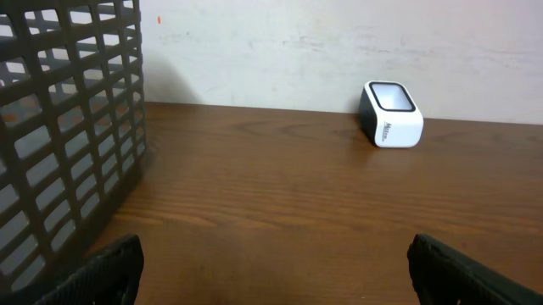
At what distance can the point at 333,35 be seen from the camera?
21.15 inches

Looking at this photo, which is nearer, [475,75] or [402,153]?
[402,153]

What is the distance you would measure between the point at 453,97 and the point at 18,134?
2.390 feet

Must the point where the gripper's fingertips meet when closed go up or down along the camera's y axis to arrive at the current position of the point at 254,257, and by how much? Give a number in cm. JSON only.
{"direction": "down", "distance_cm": 7.5}

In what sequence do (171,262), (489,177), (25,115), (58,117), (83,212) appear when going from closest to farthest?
1. (25,115)
2. (58,117)
3. (83,212)
4. (171,262)
5. (489,177)

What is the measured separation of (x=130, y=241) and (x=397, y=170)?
434 millimetres

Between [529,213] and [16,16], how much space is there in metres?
0.57

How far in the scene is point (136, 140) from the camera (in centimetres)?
33.1

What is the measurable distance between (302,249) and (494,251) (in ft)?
0.74

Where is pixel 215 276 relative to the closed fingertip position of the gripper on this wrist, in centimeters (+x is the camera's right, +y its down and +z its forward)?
(-5.4, 8.6, 17.1)

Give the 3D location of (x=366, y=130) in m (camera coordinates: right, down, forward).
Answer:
(0.182, -0.045, 0.533)

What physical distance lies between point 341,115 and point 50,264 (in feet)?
1.80

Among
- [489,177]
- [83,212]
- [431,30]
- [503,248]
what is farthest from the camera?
[431,30]

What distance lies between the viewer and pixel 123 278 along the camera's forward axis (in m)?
0.08

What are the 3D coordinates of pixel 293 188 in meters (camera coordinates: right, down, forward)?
(0.028, 0.050, 0.389)

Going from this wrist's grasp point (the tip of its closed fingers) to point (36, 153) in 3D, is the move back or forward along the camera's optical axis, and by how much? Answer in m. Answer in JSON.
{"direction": "forward", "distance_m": 0.091}

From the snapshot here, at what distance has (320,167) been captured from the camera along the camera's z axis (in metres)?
0.44

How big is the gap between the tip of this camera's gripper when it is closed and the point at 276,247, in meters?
0.22

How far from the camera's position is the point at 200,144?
0.47 meters

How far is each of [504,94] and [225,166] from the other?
0.64 metres

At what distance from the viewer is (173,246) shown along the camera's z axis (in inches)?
11.52

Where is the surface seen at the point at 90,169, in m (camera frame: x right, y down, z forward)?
(-0.166, 0.014, 0.249)

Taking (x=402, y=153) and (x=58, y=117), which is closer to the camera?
(x=58, y=117)

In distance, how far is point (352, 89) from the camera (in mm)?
598

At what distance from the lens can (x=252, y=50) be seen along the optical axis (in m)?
0.55

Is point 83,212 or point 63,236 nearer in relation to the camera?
point 63,236

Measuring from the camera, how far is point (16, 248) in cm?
18.6
